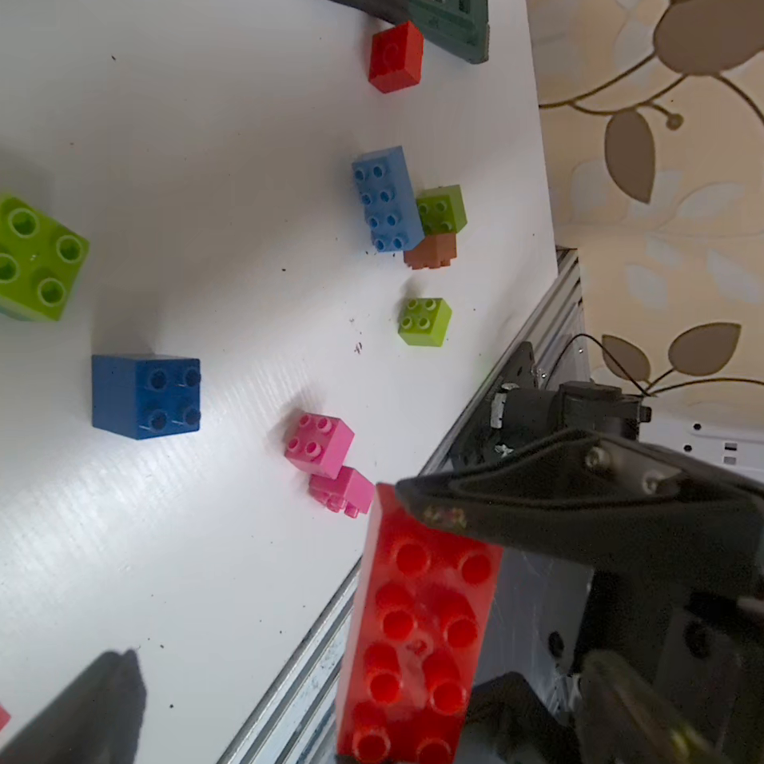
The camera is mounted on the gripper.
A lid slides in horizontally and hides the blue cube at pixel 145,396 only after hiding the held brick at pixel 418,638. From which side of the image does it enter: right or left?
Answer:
Right.
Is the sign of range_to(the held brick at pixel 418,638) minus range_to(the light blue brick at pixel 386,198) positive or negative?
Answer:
Negative.
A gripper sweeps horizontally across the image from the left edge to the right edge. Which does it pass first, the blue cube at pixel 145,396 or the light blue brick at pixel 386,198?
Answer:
The blue cube.
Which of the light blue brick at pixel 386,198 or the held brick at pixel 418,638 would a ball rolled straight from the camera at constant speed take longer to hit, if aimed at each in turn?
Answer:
The light blue brick.
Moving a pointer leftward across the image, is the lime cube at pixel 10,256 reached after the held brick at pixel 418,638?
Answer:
Yes.
